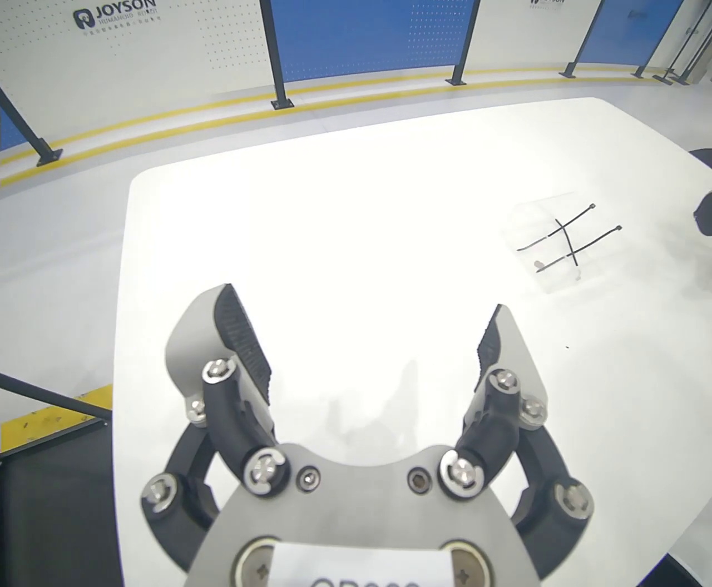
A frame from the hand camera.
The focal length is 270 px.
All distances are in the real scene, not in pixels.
distance the spot at pixel (x=268, y=190) and the spot at pixel (x=611, y=56)
Round it. Tell me briefly.
Answer: Around 420 centimeters, point to point.
In this picture, how far from the camera is the spot at pixel (x=268, y=190)? Round it. Tell me briefly.
Answer: Estimated at 34 centimeters.
Does the camera see the spot at pixel (x=611, y=56) from a shorter distance than the spot at pixel (x=588, y=168)?
Answer: no
